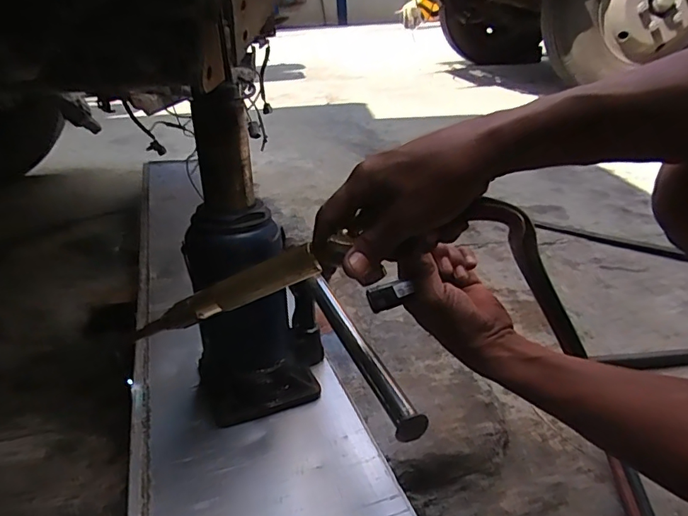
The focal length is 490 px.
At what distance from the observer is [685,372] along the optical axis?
72.4 cm

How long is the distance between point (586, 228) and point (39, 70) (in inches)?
46.51

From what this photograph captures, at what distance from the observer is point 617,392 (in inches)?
13.77

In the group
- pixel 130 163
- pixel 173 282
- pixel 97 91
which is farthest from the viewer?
pixel 130 163

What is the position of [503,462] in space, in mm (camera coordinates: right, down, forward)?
(189, 243, 581)

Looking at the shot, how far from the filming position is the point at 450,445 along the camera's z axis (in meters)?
0.566

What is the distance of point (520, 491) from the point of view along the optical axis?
0.553 metres

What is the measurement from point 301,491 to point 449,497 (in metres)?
0.210

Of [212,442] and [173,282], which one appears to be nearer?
[212,442]

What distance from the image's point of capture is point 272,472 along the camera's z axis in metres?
0.434

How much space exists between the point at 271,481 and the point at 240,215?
0.238 m

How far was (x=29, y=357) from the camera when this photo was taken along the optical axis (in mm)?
762

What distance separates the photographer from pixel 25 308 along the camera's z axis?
0.875 metres

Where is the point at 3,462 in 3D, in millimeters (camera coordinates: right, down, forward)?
(-401, 241, 576)

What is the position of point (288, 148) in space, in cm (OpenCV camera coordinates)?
(-21.4, -42.5, 189.8)

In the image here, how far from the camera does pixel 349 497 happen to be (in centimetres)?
40.9

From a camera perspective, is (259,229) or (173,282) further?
(173,282)

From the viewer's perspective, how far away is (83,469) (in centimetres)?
56.0

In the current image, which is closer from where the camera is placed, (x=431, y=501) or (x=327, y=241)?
(x=327, y=241)

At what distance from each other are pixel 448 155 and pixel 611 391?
20.8cm

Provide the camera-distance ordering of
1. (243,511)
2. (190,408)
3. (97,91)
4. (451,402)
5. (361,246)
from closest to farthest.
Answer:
(361,246) → (243,511) → (97,91) → (190,408) → (451,402)

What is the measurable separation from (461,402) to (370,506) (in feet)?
0.854

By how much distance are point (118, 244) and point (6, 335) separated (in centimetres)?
35.3
